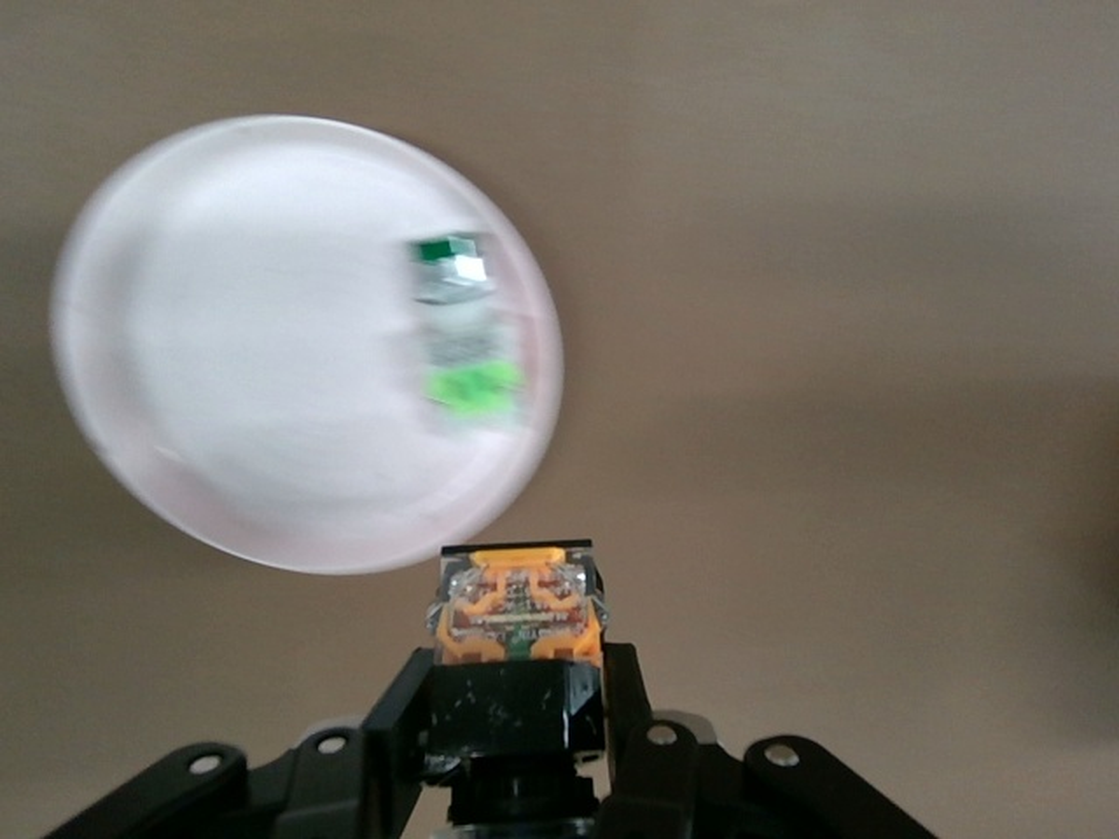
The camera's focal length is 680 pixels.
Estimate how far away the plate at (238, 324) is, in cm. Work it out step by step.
True span ≈ 19.2 cm
Opposite edges: (55, 344), (560, 344)
Apparent span = 560 − 55 = 505 px
Distance = focal length × true span / apparent span = 680 × 19.2 / 505 = 25.9 cm
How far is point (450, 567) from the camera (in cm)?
15.9
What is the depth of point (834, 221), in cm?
28.6
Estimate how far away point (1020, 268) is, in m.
0.30
